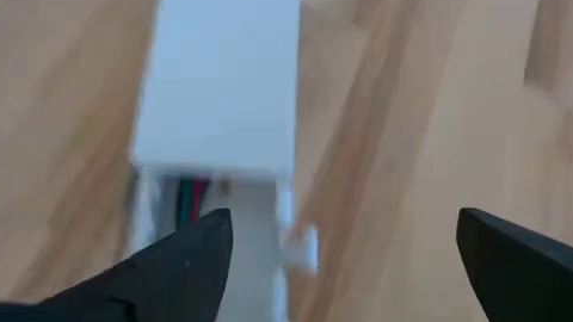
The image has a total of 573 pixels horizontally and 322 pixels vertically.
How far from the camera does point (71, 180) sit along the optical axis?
0.549 feet

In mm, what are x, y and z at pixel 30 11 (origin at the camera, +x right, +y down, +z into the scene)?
(-120, -71, 191)

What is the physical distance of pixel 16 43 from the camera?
18.5 centimetres

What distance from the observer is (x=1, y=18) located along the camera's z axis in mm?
188

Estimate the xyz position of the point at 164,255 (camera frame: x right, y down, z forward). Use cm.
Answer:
(-2.3, 1.8, 7.6)

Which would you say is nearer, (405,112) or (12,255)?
(12,255)

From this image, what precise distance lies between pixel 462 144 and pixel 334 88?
2.86 inches

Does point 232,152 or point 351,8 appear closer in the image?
point 232,152

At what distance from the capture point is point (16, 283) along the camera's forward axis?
0.153 metres

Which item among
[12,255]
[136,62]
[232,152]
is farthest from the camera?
[136,62]

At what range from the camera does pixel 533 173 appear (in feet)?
0.635

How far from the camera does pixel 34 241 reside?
0.519ft

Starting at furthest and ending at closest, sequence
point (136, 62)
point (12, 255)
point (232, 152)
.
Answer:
point (136, 62) → point (12, 255) → point (232, 152)

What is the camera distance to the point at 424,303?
166 millimetres

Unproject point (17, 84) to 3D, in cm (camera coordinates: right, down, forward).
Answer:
(-11.8, -3.4, 17.9)

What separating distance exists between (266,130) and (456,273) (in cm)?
11.4

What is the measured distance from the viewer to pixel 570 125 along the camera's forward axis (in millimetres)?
206

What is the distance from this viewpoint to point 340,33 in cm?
20.8

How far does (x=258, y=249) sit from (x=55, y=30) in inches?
5.52

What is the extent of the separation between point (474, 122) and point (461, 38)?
53mm

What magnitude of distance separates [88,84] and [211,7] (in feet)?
0.259

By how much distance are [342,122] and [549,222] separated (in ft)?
0.387

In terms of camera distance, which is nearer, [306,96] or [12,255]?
[12,255]
